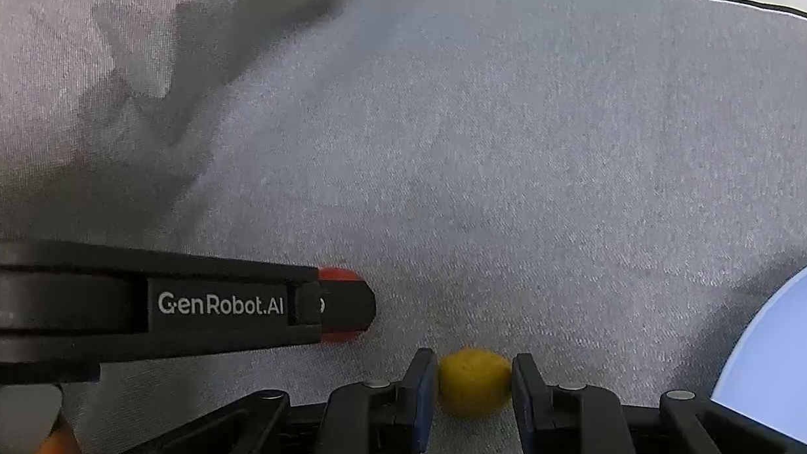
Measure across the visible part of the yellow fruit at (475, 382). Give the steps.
Real size ≈ 2.0 cm
Edge pixels: (475, 348), (475, 417)
Apparent size = 417 − 348 = 69 px
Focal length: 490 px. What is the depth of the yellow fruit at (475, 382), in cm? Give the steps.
Distance from the camera = focal length × real size / apparent size = 490 × 2.0 / 69 = 14.2 cm
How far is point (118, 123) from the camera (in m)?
0.19
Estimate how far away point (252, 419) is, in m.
0.08
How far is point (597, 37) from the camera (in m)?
0.28
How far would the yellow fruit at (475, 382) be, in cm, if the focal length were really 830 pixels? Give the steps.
Distance from the camera = focal length × real size / apparent size = 830 × 2.0 / 69 = 24.1 cm
